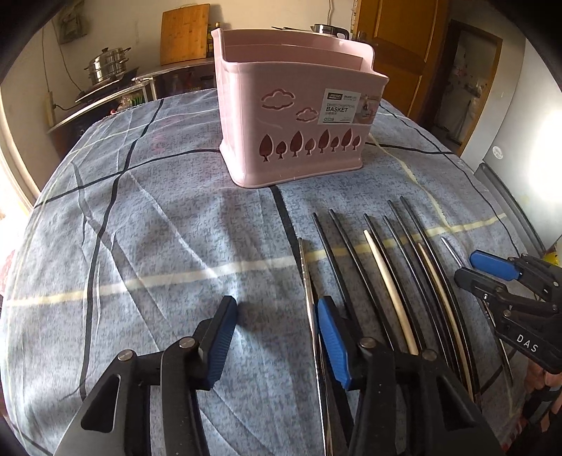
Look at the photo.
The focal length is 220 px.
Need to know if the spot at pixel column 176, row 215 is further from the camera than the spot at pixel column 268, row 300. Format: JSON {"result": true}
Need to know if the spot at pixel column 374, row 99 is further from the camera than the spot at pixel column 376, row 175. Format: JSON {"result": false}
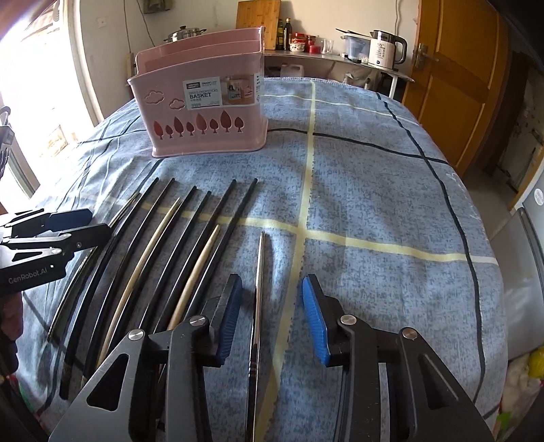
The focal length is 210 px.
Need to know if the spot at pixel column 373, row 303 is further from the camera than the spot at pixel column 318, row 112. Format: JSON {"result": false}
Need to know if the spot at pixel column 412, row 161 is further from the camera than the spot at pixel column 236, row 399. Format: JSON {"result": true}
